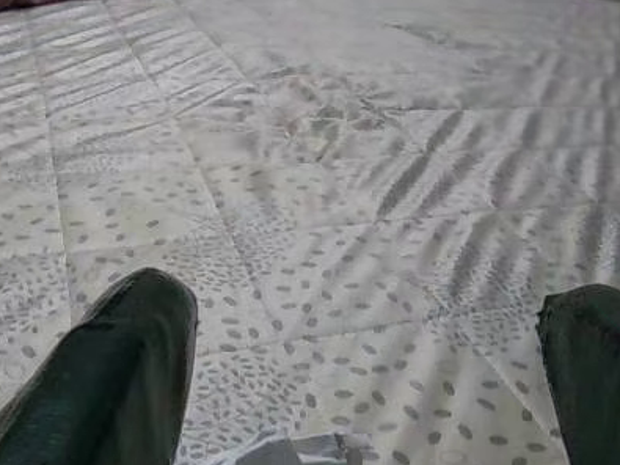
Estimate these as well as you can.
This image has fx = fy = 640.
| the spot at column 573, row 366-to-spot at column 353, row 82 depth gap | 567 millimeters. |
| lens-to-spot at column 468, row 410 distance | 288 millimeters. |
| the spot at column 405, row 223 distance to camera | 429 millimeters. |
